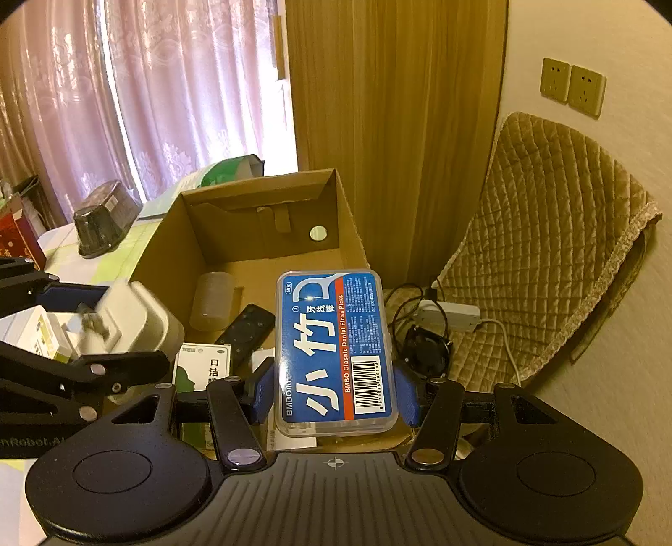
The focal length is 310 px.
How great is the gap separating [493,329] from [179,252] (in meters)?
0.658

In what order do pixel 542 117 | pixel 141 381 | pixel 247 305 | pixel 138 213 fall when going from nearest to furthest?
pixel 141 381, pixel 247 305, pixel 542 117, pixel 138 213

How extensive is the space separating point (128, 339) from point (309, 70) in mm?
599

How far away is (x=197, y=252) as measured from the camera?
0.412 metres

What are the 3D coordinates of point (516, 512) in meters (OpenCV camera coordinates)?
(0.031, 0.038, 0.037)

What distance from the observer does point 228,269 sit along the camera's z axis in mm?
442

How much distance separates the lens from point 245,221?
1.322 ft

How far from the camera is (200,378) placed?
10.34 inches

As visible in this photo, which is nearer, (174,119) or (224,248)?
(224,248)

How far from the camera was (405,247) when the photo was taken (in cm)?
87.9

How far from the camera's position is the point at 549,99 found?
436mm

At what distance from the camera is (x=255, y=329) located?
346mm

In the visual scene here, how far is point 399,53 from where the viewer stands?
50.3 cm

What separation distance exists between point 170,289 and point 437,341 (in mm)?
572

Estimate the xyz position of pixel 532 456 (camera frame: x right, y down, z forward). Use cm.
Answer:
(4.2, 3.5, 5.0)

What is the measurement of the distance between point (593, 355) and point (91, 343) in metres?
0.717

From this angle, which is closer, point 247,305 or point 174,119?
point 247,305

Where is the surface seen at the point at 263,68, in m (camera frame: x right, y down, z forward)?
(-0.304, -0.953, 1.076)

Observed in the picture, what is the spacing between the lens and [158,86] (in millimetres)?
1045

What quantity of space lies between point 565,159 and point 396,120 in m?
0.369

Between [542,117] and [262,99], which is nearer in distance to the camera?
[542,117]

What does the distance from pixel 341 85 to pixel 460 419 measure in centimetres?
65.2

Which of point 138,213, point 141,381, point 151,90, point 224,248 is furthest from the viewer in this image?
point 151,90
